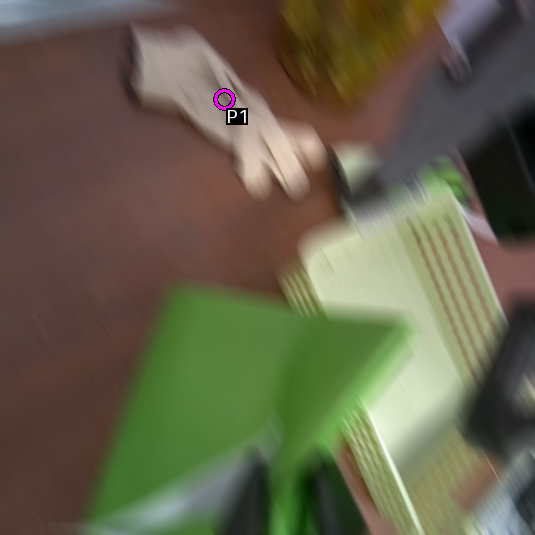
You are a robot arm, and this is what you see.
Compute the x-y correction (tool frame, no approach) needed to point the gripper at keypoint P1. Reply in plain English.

Adjust 0.065 metres to the left and 0.112 metres up.

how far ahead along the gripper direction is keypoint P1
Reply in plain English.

Roughly 0.306 metres.

